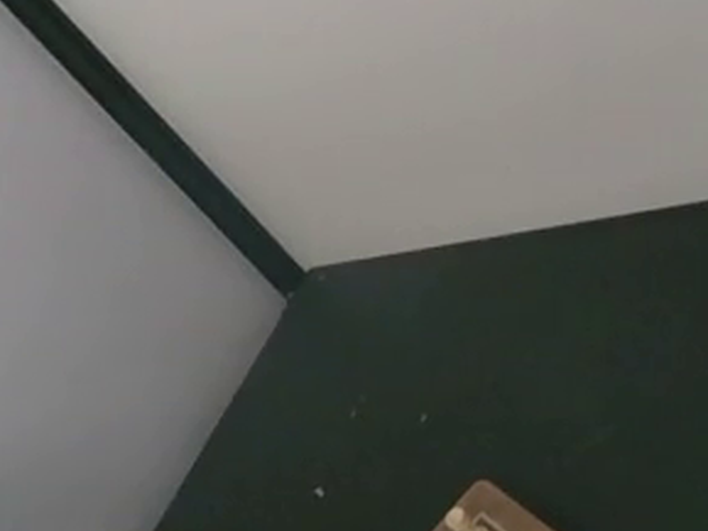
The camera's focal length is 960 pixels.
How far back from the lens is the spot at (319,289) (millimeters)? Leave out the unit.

1033

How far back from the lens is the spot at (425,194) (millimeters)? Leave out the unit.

932

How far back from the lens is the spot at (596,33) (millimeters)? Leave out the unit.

698

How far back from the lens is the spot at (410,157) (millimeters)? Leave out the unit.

898

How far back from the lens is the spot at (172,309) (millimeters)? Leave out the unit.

1032

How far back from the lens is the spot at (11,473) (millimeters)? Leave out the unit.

889

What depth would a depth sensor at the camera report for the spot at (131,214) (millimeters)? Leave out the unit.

1011

